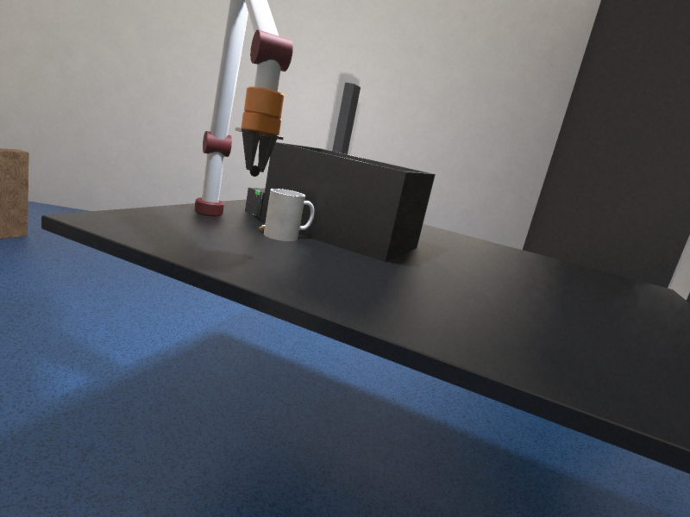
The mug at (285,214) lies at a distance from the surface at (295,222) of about 33 mm.
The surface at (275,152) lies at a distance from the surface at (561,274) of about 936 mm.
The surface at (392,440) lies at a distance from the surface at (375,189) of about 955 mm.
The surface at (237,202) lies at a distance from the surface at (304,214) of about 381 mm.
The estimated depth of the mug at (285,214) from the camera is 1065 mm.
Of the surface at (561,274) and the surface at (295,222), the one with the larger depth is the surface at (561,274).
